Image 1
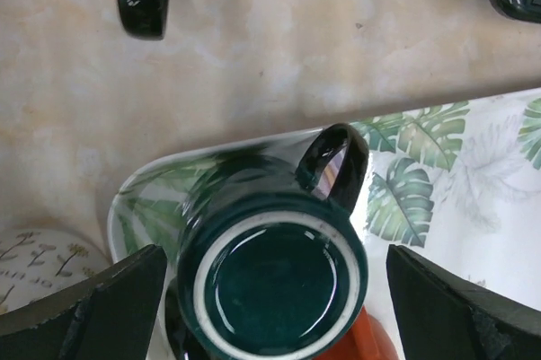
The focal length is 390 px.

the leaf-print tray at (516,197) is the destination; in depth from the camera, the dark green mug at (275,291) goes farther
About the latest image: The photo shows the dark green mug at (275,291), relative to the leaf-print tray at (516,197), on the left.
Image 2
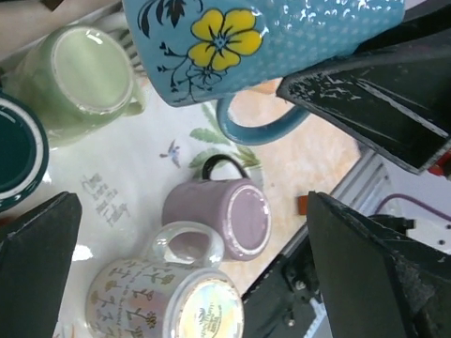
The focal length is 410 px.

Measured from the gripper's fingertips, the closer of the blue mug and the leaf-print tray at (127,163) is the blue mug.
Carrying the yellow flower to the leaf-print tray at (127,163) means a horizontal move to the left in the frame.
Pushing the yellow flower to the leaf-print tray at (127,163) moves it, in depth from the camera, farther
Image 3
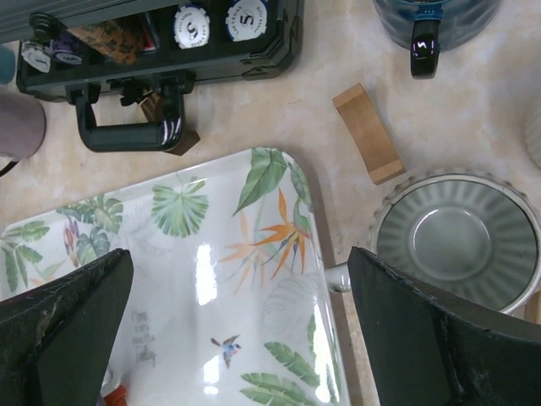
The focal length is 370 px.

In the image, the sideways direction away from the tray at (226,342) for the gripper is right.
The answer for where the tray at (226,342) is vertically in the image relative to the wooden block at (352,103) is down.
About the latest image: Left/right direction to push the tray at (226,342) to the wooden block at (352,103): right.
